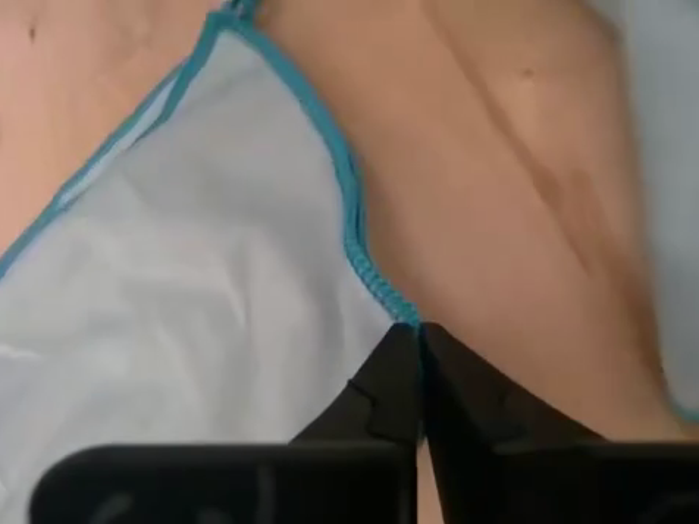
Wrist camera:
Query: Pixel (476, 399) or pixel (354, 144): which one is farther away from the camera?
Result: Pixel (354, 144), by depth.
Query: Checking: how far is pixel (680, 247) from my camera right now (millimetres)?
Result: Approximately 106 mm.
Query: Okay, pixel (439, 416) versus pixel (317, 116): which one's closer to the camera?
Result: That would be pixel (439, 416).
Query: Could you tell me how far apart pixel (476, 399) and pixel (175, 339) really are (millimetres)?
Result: Around 134 mm.
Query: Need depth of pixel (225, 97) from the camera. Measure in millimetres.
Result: The depth is 179 mm.
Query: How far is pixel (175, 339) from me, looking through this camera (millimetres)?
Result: Roughly 174 mm.
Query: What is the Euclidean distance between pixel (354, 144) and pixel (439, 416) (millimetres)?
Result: Roughly 100 mm.
